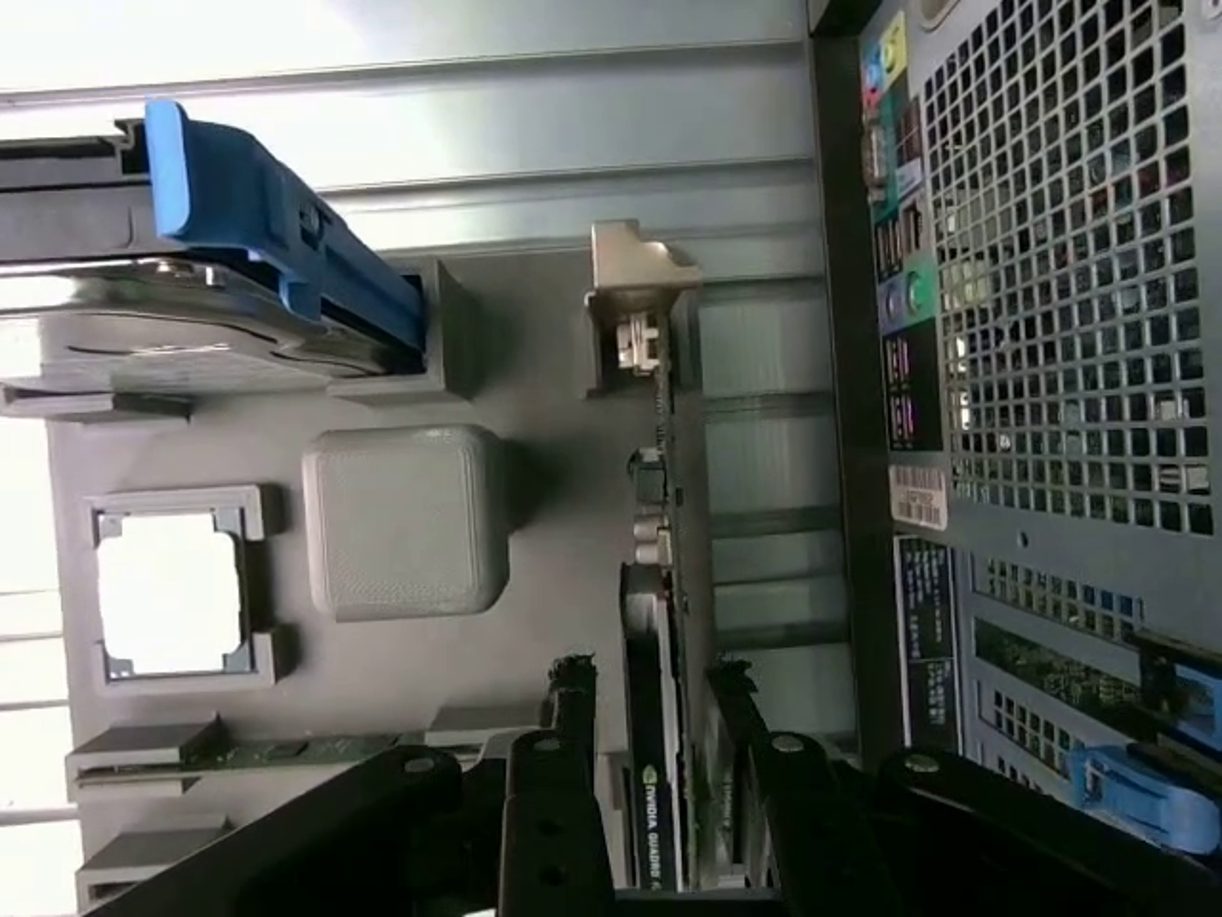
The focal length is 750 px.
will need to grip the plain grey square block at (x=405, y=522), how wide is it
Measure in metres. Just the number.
0.029

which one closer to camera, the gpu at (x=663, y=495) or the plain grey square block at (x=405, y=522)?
plain grey square block

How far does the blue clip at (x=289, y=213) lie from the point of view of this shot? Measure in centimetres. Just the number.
11.2

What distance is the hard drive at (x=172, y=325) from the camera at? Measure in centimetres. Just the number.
12.4

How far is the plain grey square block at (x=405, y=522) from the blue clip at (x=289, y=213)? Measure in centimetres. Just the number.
5.0

